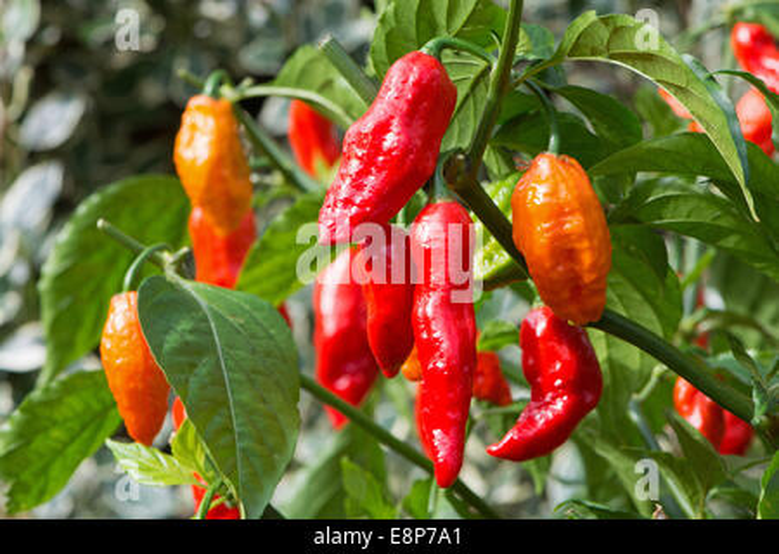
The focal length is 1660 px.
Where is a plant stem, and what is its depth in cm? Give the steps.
Position in the image: (392, 442)
Edge pixels: (300, 376), (499, 518)
Apparent span = √((499 − 300)² + (518 − 376)²) = 244 px
Physical span ≈ 7.5 cm
Depth = focal length × physical span / apparent span = 1660 × 7.5 / 244 = 51.0 cm
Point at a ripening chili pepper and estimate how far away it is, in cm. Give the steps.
Position in the image: (445, 329)
Edge pixels: (442, 201), (445, 485)
Apparent span = √((445 − 442)² + (485 − 201)²) = 284 px
Physical span ≈ 6.7 cm
Depth = focal length × physical span / apparent span = 1660 × 6.7 / 284 = 39.2 cm
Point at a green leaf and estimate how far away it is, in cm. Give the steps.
Position in the image: (229, 378)
Edge pixels: (177, 277), (277, 482)
Apparent span = √((277 − 177)² + (482 − 277)²) = 228 px
Physical span ≈ 5.7 cm
Depth = focal length × physical span / apparent span = 1660 × 5.7 / 228 = 41.5 cm
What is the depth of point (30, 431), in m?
0.513
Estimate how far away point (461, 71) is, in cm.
43.9
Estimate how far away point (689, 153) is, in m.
0.414
